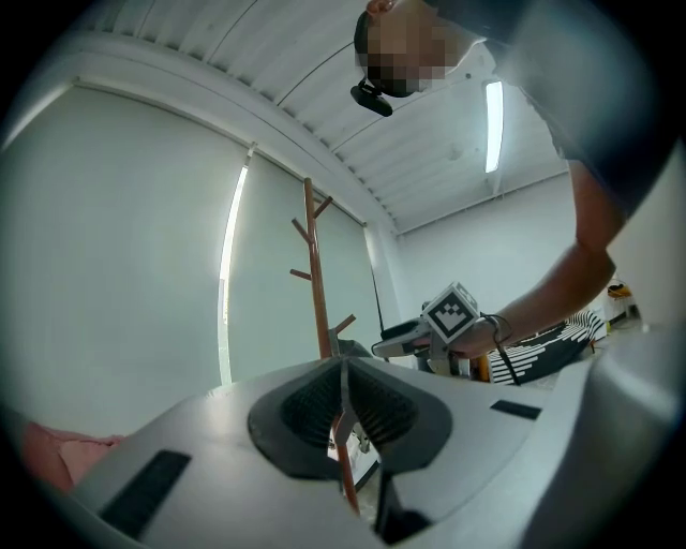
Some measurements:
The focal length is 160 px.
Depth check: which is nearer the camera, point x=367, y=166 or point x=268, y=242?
point x=268, y=242
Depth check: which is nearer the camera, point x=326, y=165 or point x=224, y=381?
point x=224, y=381
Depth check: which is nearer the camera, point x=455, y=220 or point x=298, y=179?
point x=298, y=179
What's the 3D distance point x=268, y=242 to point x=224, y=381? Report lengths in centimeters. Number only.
86
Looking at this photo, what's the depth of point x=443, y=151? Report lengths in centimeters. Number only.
171
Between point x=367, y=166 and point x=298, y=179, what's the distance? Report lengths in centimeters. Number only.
100
